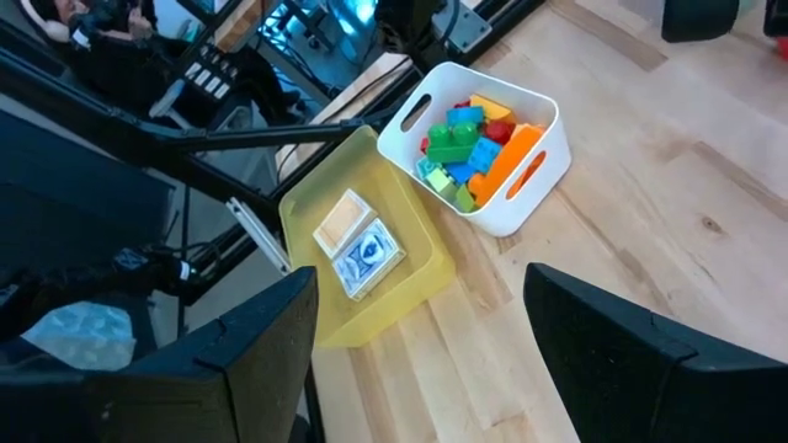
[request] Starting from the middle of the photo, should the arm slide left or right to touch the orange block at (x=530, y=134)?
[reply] Right
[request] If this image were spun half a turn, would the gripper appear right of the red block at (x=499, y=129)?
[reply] Yes
